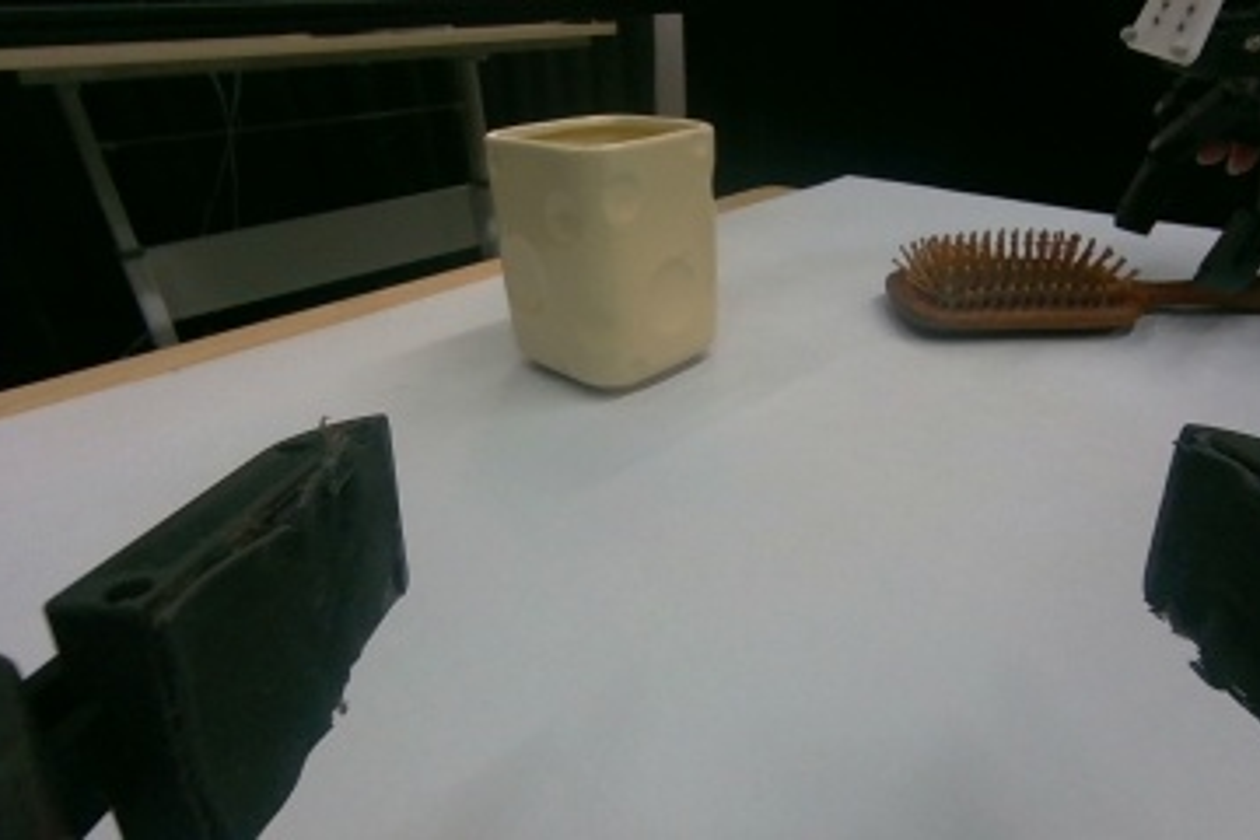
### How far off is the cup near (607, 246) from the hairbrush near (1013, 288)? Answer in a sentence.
The direct distance between the hairbrush near (1013, 288) and the cup near (607, 246) works out to 22 centimeters.

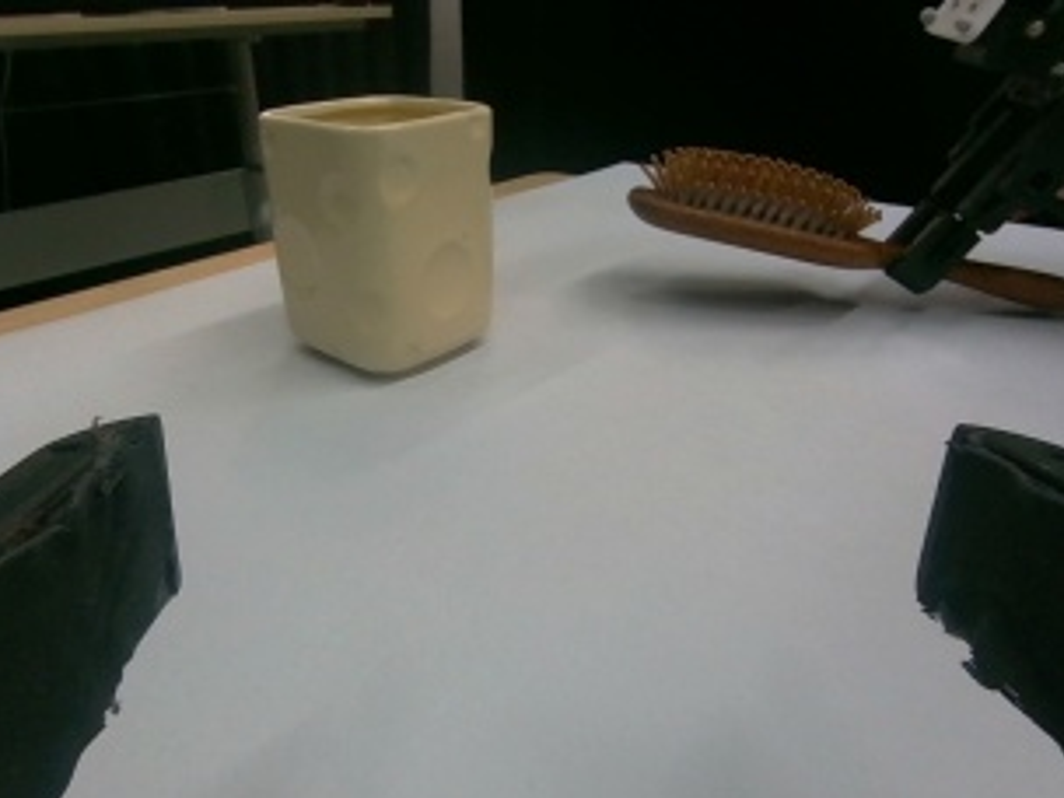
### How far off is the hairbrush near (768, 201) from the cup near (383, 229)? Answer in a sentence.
The direct distance between the cup near (383, 229) and the hairbrush near (768, 201) works out to 21 centimeters.

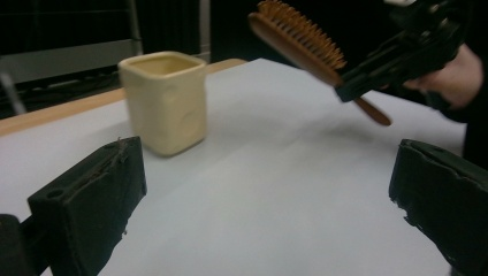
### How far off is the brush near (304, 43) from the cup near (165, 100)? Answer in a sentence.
The direct distance between the cup near (165, 100) and the brush near (304, 43) works out to 17 centimeters.

